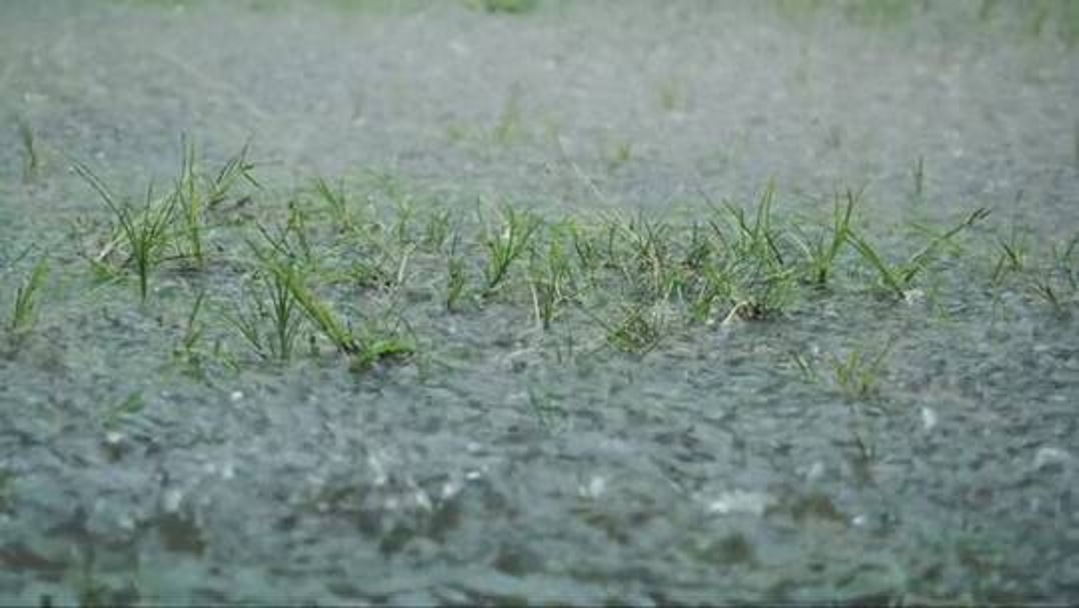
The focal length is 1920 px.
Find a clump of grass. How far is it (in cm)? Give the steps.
Location: (914, 263)
Edge pixels: (874, 269), (988, 215)
Size in pixels = sqrt((988 - 874)^2 + (269 - 215)^2) = 126 px
True size ≈ 13.8 cm
Depth = focal length * true size / size in pixels = 1920 * 13.8 / 126 = 210.3 cm
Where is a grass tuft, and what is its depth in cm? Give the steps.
Location: (28, 299)
Edge pixels: (16, 335), (42, 259)
Size in pixels = sqrt((42 - 16)^2 + (335 - 259)^2) = 80 px
True size ≈ 8.0 cm
Depth = focal length * true size / size in pixels = 1920 * 8.0 / 80 = 192.0 cm
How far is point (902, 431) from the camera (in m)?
1.774
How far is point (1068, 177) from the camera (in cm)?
259.6
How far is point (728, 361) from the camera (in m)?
1.913
